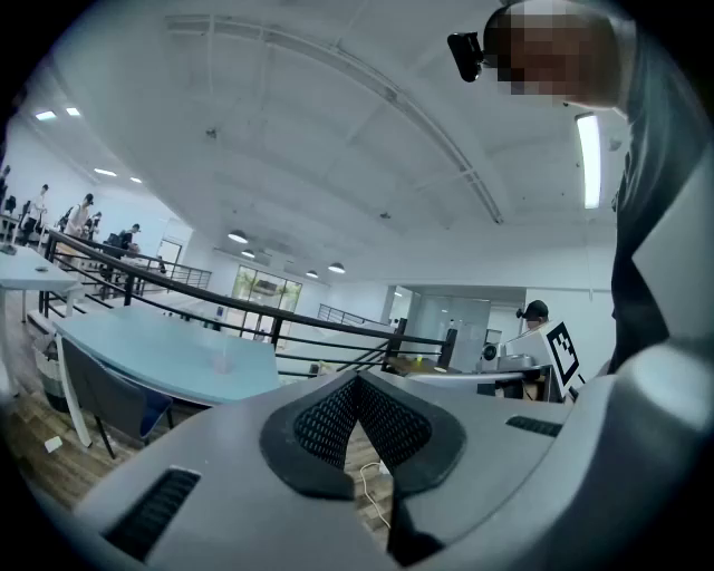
Input: Identify the one closer to the camera: the ceiling at <334, 134> or the point at <252, 181>. Answer in a sentence. If something is missing from the image, reply "null".
Output: When the ceiling at <334, 134> and the point at <252, 181> are compared by distance to the camera, the closer is the ceiling at <334, 134>.
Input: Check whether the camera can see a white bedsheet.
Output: No.
